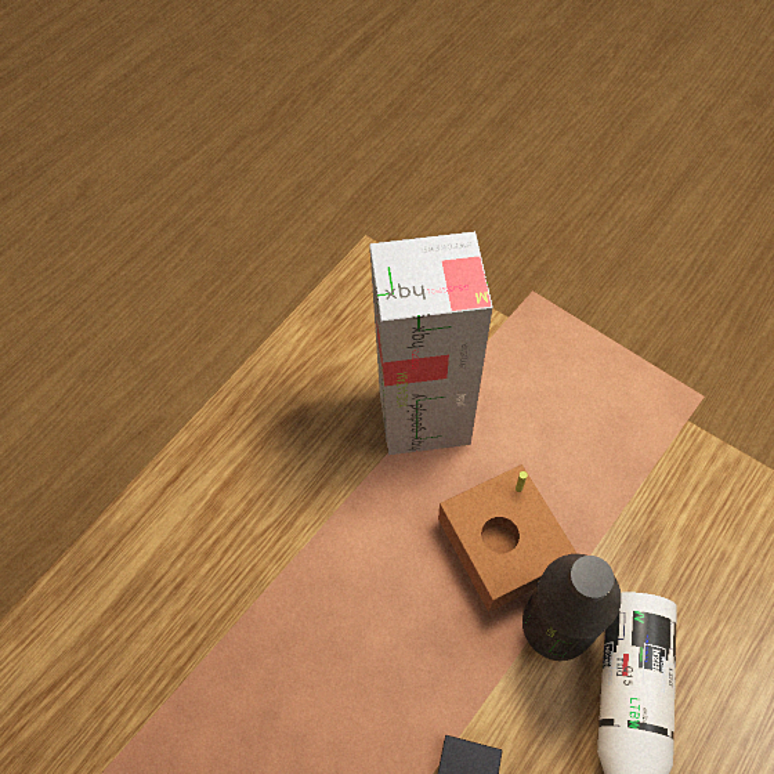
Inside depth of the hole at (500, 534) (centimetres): 2.6
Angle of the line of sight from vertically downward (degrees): 29
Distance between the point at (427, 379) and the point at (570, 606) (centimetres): 20.6
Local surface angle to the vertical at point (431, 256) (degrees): 90
